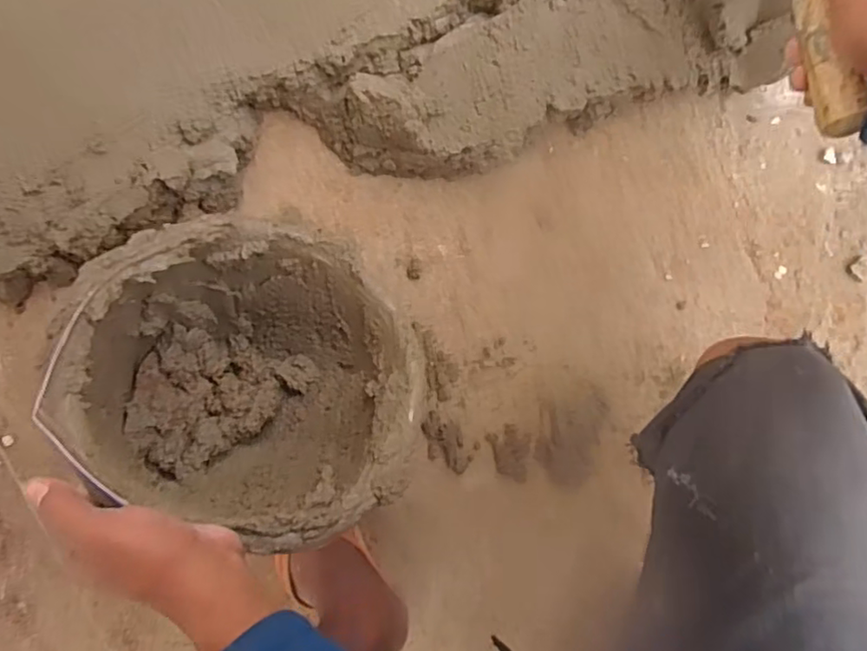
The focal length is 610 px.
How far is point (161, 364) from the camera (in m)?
0.423
